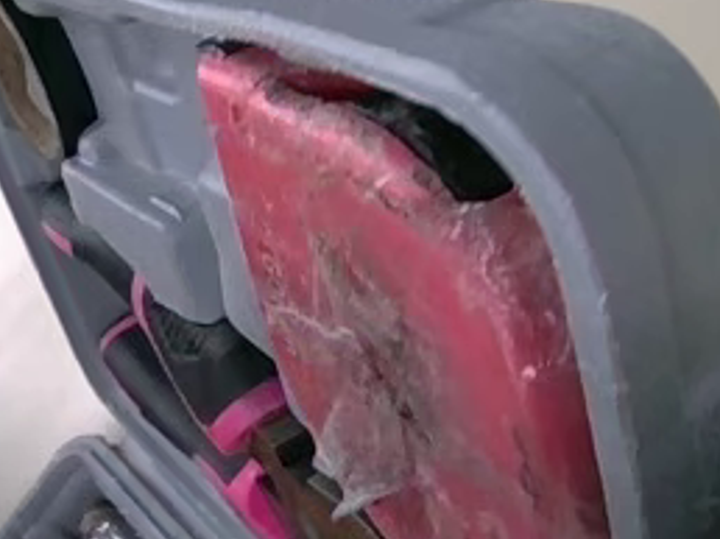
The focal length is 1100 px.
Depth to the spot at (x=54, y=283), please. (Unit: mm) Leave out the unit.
234
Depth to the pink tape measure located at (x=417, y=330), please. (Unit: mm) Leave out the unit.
93
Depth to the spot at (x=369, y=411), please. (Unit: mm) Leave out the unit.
113
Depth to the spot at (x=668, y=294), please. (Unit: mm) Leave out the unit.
75
